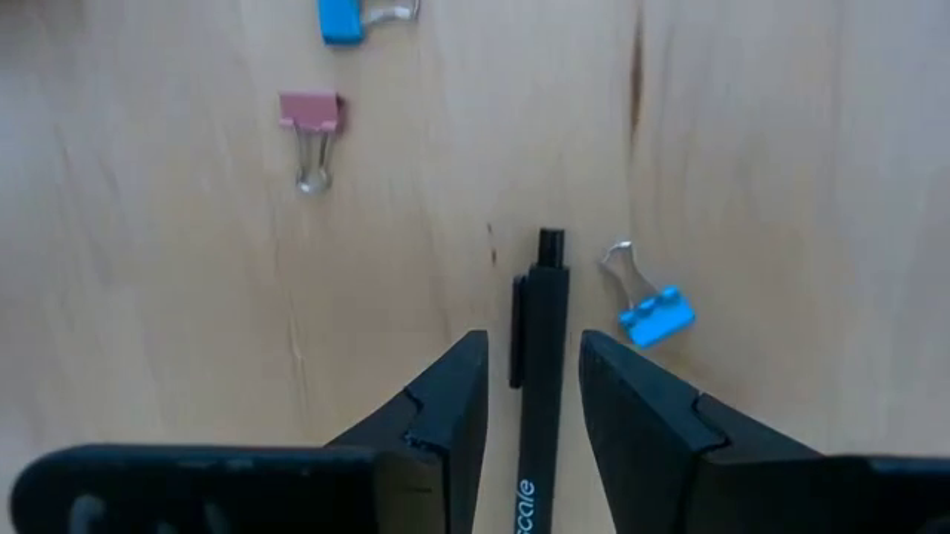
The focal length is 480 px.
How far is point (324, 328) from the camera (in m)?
0.138
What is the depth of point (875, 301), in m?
0.120
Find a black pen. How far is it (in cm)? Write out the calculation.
Pixel: (538, 373)
Edge pixels: (509, 380), (561, 382)
Size in pixels = sqrt((561 - 509)^2 + (382 - 380)^2) = 52 px
Real size ≈ 1.4 cm
Depth = focal length * real size / size in pixels = 480 * 1.4 / 52 = 12.9 cm
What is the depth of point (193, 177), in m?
0.136
